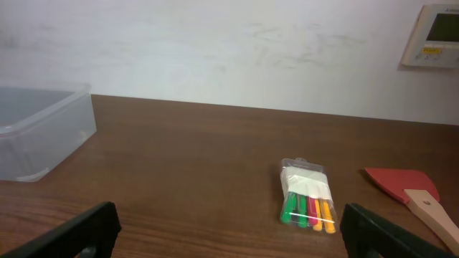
> To grab the container seen at x=46, y=114, should the gripper move toward the left or right side of the image?
left
> After mirroring the image top-to-bottom, is the container seen at x=46, y=114 on the right or left side?
left
